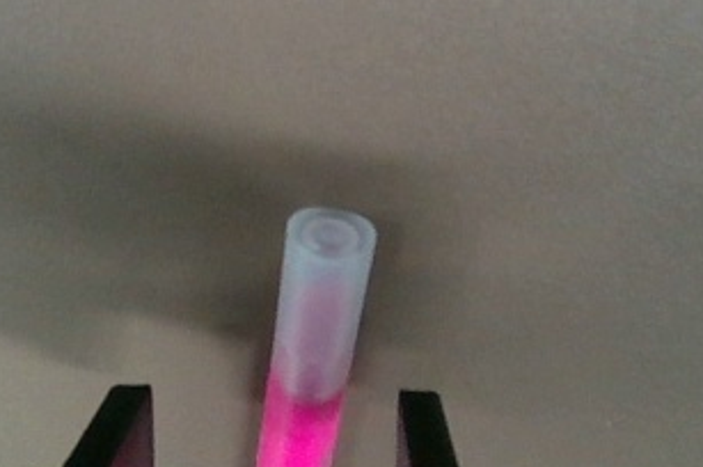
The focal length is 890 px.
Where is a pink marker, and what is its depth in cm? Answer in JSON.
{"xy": [328, 243], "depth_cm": 15.3}
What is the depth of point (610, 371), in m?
0.17
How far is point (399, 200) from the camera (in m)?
0.15
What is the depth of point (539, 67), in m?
0.14
